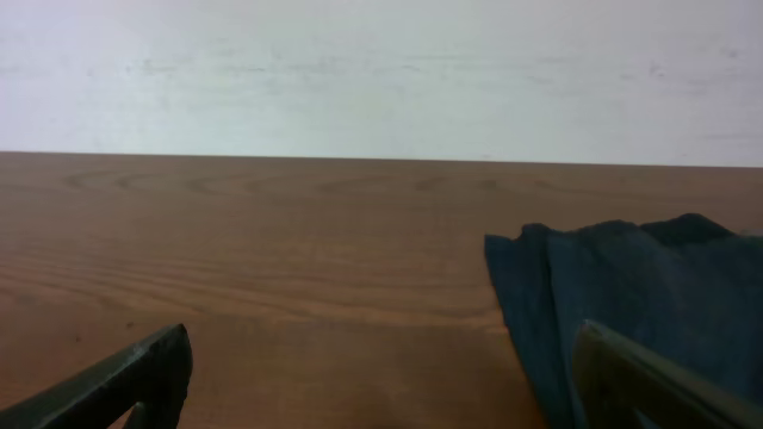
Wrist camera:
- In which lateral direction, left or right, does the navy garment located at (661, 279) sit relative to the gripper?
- Right.
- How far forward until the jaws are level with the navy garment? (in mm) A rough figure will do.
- Approximately 210 millimetres.
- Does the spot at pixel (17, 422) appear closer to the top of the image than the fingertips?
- No.
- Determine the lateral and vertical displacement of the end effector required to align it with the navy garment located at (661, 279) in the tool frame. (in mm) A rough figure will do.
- Right by 246 millimetres, down by 121 millimetres.
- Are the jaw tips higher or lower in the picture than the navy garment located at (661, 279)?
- Lower.
